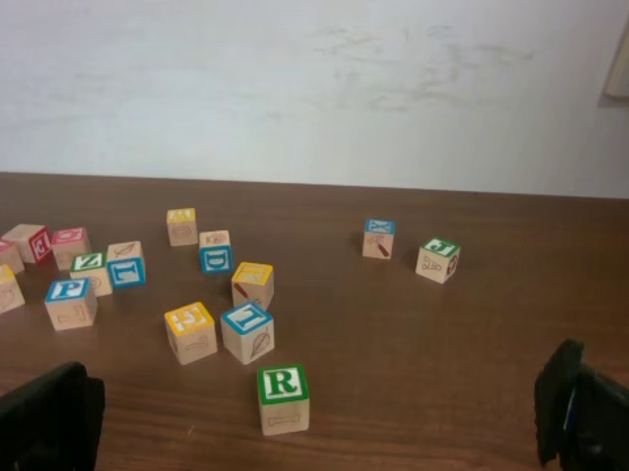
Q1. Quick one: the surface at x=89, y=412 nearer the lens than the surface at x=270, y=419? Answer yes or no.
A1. Yes

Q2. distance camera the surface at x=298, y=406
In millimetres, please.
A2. Around 265 millimeters

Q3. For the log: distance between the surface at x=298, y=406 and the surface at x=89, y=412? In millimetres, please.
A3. Around 194 millimeters

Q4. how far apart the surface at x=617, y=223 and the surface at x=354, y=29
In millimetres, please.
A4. Around 417 millimeters

